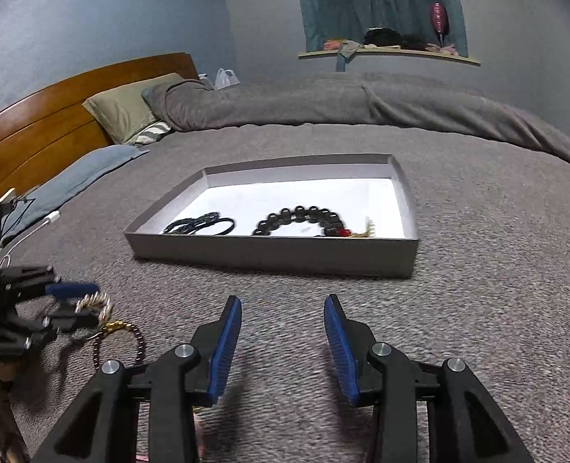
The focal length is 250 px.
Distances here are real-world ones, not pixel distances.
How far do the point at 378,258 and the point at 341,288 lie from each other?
0.113 feet

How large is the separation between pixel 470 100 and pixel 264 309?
2.439ft

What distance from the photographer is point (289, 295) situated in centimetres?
17.9

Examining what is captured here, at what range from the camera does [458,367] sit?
6.1cm

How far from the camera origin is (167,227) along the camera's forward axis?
29.0cm

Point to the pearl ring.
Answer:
(96, 305)

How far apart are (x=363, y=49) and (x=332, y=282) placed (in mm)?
2284

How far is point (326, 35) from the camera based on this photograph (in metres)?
1.826

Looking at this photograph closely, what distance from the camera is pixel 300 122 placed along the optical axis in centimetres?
74.1

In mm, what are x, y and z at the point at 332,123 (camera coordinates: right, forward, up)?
(142, 696, 322)

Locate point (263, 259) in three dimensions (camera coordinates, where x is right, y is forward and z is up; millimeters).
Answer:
(-17, 202, -22)

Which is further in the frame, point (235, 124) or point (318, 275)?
point (235, 124)

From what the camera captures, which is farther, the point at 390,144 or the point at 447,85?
the point at 447,85

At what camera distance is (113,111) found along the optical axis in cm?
98.6

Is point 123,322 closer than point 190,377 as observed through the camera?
No

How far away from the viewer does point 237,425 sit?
3.98 inches

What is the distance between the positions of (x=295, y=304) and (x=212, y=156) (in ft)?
1.678

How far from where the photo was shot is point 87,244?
1.056 feet
